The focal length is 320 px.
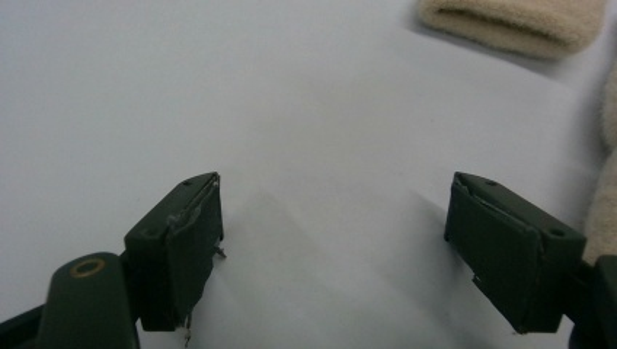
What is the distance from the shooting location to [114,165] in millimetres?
120

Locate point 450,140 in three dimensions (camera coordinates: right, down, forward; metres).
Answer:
(0.056, -0.013, 0.124)

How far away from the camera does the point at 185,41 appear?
0.15 m

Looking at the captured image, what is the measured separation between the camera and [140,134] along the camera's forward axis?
0.13 meters

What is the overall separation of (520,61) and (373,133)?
0.08 meters

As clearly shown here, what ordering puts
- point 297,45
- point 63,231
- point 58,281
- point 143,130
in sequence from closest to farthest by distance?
1. point 58,281
2. point 63,231
3. point 143,130
4. point 297,45

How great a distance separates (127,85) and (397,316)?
14.2cm

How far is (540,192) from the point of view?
0.372 ft

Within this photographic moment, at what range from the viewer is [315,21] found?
159 mm

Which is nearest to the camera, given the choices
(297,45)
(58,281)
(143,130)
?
(58,281)

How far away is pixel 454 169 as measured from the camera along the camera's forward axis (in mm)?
118

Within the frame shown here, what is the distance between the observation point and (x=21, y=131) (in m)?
0.13

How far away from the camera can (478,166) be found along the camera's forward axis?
11.8cm

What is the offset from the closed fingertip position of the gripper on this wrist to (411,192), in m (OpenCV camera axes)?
(0.028, 0.000, 0.001)

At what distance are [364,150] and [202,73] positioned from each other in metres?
0.08

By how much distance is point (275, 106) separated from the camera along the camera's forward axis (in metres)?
0.13

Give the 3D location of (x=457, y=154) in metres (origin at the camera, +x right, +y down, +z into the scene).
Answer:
(0.057, -0.007, 0.121)

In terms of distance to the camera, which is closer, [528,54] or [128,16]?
[528,54]

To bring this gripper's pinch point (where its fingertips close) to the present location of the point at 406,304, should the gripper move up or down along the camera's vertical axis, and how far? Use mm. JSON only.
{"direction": "down", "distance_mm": 33}

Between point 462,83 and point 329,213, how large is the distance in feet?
0.28

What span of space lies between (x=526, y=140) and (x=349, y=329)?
9.9 centimetres

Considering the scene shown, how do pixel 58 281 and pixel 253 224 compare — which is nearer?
pixel 58 281

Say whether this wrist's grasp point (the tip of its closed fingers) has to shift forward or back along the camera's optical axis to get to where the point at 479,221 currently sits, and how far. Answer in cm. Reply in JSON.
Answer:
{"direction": "back", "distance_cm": 3.7}

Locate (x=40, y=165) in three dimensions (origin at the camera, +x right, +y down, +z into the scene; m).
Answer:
(-0.102, -0.003, 0.119)

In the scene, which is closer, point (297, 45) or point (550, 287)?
point (550, 287)

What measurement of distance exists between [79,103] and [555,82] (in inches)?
8.16

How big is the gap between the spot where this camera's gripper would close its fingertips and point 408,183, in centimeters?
2.8
